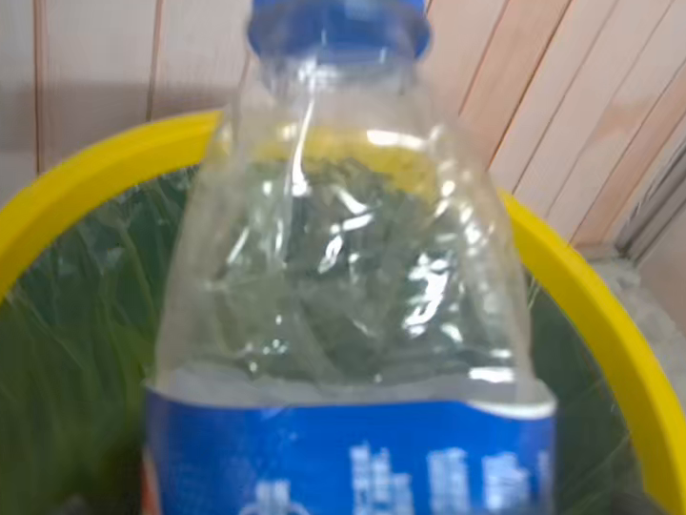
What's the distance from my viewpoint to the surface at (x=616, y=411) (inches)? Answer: 10.8 in.
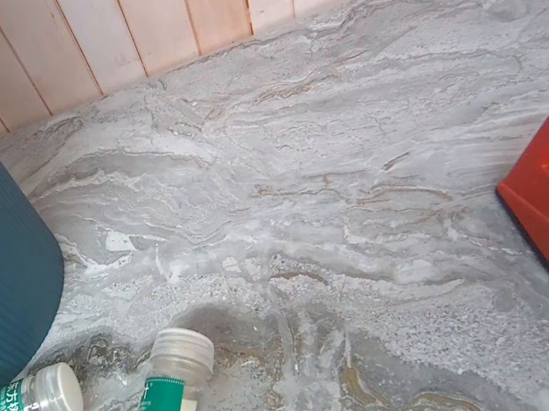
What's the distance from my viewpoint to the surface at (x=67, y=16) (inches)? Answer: 18.6 in.
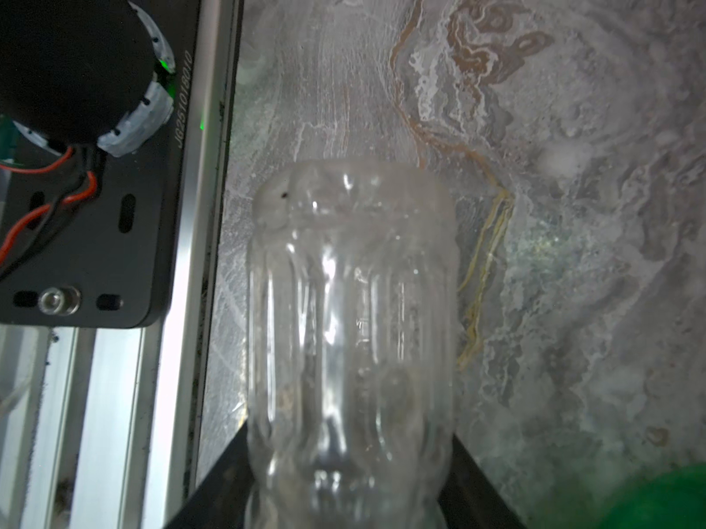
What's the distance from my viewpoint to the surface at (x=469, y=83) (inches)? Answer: 5.5 in.
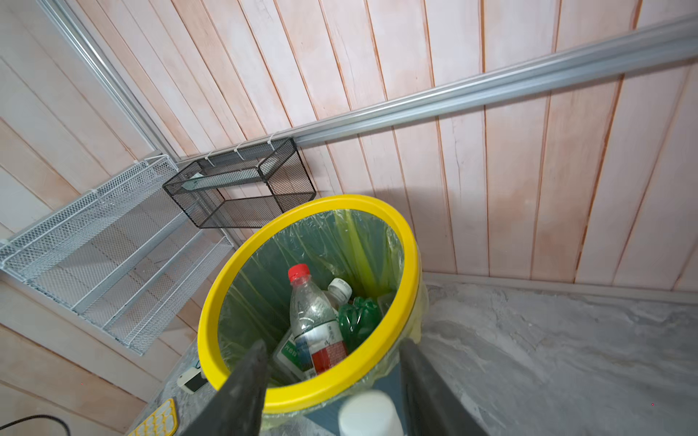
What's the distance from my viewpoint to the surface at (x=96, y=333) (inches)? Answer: 22.8 in.
